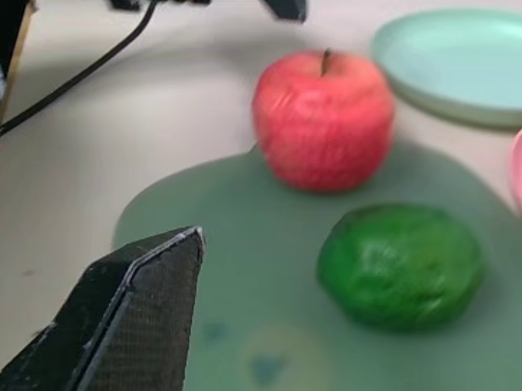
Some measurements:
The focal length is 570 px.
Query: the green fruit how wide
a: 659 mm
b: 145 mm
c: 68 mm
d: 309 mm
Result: c
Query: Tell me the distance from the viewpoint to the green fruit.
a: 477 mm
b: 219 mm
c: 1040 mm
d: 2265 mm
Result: b
